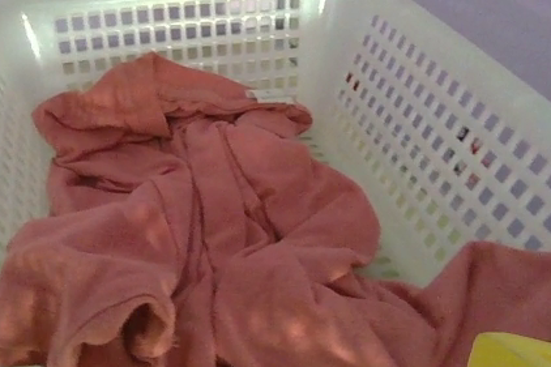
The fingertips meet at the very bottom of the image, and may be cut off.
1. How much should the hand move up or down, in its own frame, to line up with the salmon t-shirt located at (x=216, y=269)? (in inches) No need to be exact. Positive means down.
3
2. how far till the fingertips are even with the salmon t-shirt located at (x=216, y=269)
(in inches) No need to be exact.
5
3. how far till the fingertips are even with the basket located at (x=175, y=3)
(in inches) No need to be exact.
11
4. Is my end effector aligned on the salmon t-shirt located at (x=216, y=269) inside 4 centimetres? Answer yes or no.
no
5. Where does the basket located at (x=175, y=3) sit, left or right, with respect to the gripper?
left
